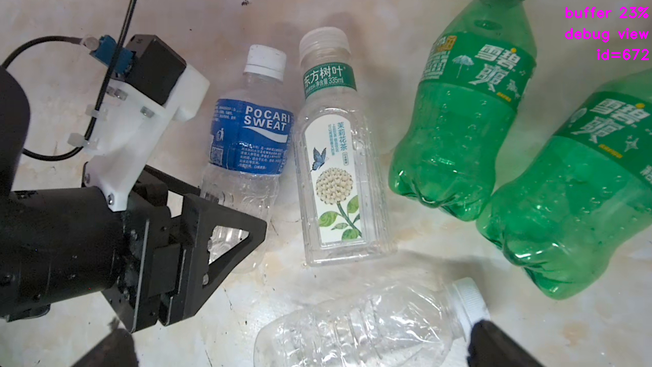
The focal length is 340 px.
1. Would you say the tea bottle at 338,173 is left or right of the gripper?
Right
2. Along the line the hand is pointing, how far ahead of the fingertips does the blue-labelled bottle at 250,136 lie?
16.0 cm
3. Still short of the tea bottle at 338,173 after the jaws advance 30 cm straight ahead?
No
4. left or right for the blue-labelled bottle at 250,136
Left
